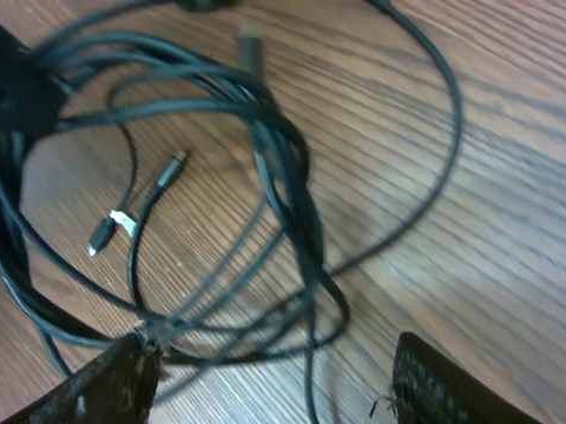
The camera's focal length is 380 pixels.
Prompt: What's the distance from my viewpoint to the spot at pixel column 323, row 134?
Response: The distance from the camera to the spot at pixel column 323, row 134 comes out to 223 mm.

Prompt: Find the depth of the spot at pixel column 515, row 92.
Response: The depth of the spot at pixel column 515, row 92 is 188 mm.

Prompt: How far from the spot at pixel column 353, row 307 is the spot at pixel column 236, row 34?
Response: The direct distance between the spot at pixel column 236, row 34 and the spot at pixel column 353, row 307 works out to 188 mm.

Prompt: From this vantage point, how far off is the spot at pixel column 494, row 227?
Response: Along the camera's viewing axis, the spot at pixel column 494, row 227 is 187 mm out.

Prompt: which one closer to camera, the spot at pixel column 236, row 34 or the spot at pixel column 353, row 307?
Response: Out of the spot at pixel column 236, row 34 and the spot at pixel column 353, row 307, closest to the camera is the spot at pixel column 353, row 307.

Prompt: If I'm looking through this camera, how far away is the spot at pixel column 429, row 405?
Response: From the lens, the spot at pixel column 429, row 405 is about 76 mm away.

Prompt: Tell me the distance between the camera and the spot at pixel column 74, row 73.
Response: Relative to the camera, the spot at pixel column 74, row 73 sits at a depth of 125 mm.

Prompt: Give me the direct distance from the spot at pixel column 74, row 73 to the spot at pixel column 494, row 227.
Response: The spot at pixel column 74, row 73 and the spot at pixel column 494, row 227 are 191 mm apart.

